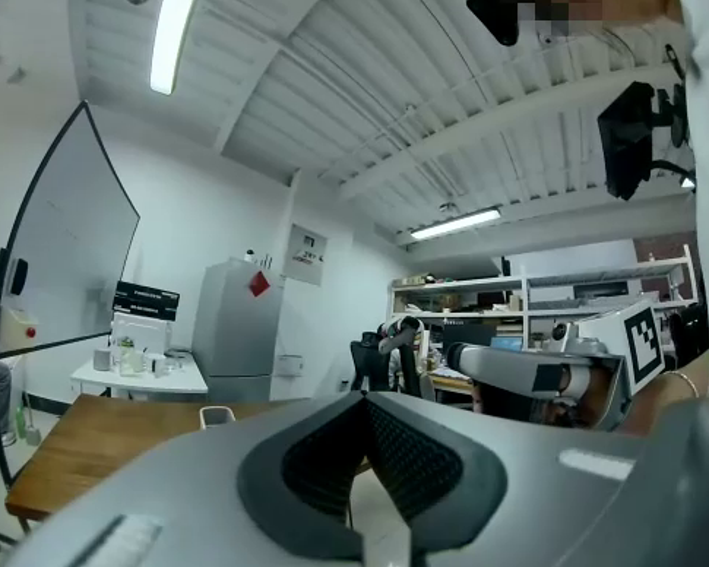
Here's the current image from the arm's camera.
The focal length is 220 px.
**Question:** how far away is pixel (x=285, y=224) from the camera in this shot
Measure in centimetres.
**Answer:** Approximately 229.8 cm.

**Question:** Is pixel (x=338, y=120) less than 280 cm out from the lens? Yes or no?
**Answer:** yes

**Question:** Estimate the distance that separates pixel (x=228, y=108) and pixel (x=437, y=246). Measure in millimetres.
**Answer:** Close to 3602 mm.

